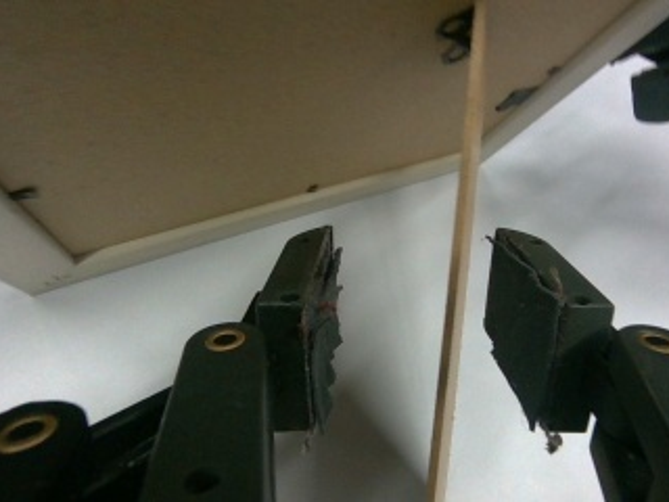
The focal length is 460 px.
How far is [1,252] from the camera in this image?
0.16 meters

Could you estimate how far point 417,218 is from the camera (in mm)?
255

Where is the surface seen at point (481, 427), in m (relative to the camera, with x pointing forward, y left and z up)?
(0.188, -0.063, -0.075)

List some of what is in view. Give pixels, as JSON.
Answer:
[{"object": "thin stand", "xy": [456, 314]}]

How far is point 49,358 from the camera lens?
0.19m

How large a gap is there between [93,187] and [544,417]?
5.66 inches

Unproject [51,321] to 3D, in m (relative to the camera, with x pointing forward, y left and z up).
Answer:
(0.200, 0.119, -0.029)

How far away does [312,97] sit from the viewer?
5.82 inches

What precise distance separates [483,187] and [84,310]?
0.731 feet

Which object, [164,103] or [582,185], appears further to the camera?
[582,185]

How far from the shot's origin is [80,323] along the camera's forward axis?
0.659 feet

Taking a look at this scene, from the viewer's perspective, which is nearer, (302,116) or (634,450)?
(634,450)

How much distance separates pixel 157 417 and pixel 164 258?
0.17m

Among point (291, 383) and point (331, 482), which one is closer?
point (291, 383)

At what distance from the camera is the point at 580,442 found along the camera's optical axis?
0.613 ft

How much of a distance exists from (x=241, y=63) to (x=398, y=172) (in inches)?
5.56

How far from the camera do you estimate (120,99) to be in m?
0.12

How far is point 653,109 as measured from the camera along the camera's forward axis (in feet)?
0.57
